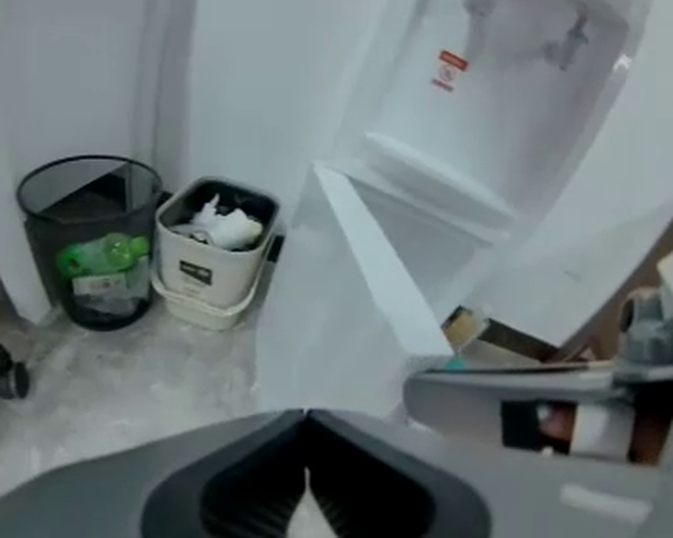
As far as I can tell, pixel <374, 71> is 27 cm from the camera.
The estimated depth of pixel <254, 196> from the camera is 60 cm.
The scene depth at pixel <120, 196> is 59 cm.
Pixel <457, 129> sits 32 cm from the camera.
Pixel <146, 95> sits 47 cm from the camera.
In camera coordinates, pixel <448, 163> has a depth of 34 cm.
The scene depth at pixel <535, 271> is 70 cm.
